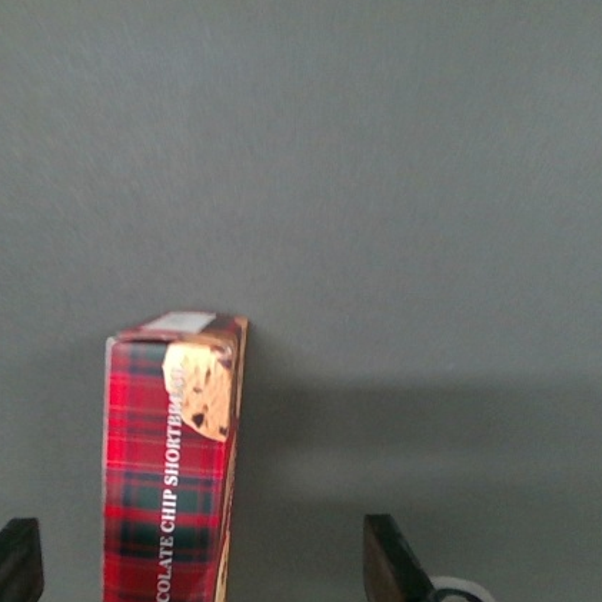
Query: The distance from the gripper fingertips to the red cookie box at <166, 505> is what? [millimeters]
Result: 38
